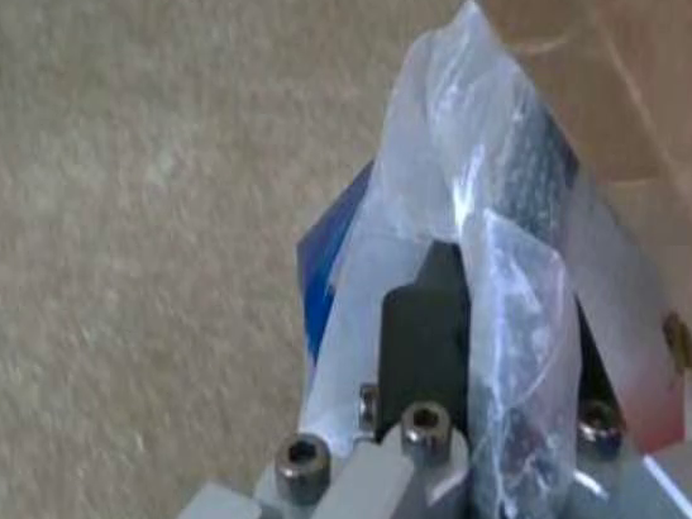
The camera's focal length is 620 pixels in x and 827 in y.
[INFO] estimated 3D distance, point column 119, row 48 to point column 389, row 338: 45 centimeters
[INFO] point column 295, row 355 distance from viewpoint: 46 centimeters
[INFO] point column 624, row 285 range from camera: 12 centimeters
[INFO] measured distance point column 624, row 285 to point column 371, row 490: 7 centimeters
